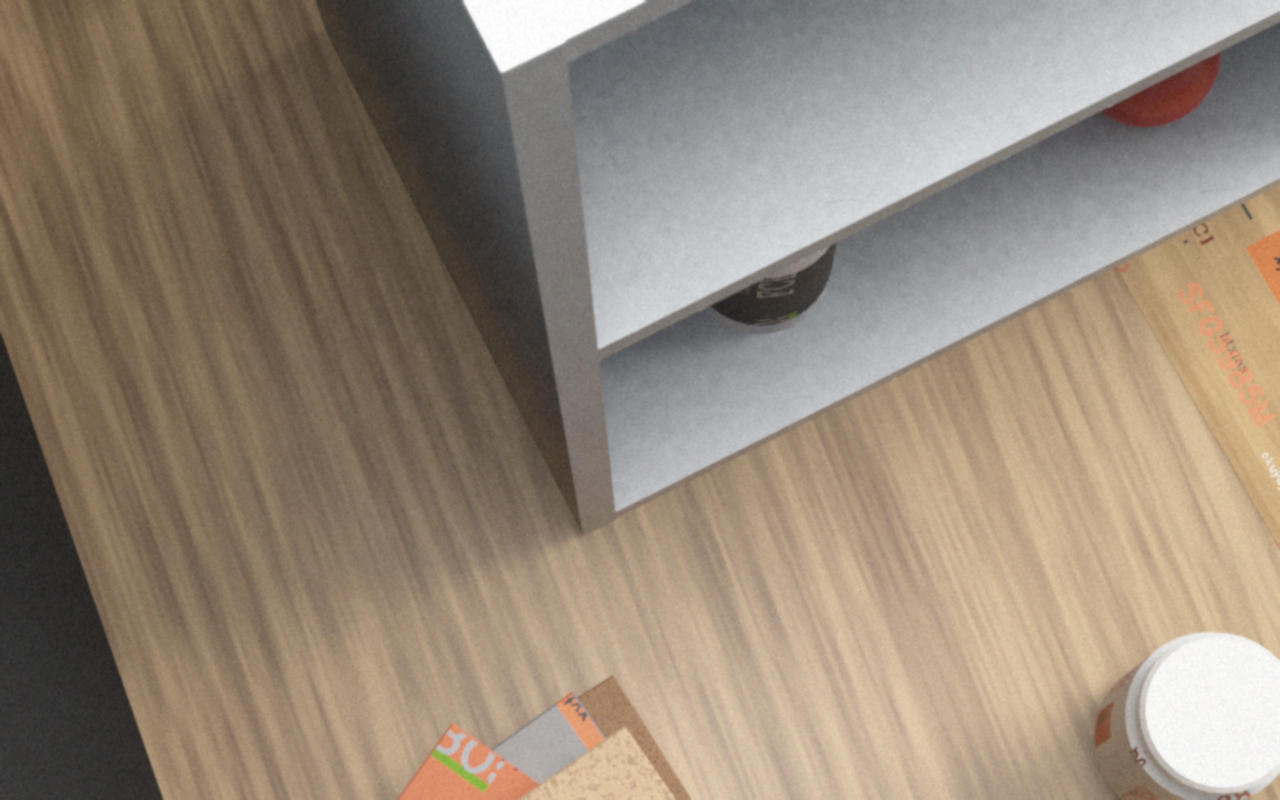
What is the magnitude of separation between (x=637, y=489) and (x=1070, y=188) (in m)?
0.219

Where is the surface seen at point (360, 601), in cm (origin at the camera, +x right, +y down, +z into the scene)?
(-11.4, 8.2, 122.0)

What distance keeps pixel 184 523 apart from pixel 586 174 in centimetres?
36.0

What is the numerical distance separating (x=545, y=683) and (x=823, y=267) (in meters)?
0.205

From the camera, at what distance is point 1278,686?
109.7 centimetres

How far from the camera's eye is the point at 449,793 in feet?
3.435

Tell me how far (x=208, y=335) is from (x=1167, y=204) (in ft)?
1.314

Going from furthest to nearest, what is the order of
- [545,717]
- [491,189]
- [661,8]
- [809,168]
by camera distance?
1. [545,717]
2. [809,168]
3. [491,189]
4. [661,8]

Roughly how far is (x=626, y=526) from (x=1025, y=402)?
0.565ft

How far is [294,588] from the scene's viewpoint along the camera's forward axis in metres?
1.222

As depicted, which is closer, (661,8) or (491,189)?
(661,8)

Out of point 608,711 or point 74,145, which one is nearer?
point 608,711

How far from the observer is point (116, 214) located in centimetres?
125.5

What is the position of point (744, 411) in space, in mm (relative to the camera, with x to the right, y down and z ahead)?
(43, 5, 1219)

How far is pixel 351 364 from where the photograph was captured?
124.1 centimetres

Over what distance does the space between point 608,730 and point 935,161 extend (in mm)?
328

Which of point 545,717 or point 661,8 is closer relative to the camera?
point 661,8

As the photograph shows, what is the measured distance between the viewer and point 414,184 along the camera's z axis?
3.850 ft

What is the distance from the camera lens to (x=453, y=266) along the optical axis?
3.896 feet

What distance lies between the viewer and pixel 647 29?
94.4 centimetres

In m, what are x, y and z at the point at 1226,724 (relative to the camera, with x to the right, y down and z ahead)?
(0.214, 0.119, 1.094)

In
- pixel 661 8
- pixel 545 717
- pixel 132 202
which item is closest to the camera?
pixel 661 8

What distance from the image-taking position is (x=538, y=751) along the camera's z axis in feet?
3.692
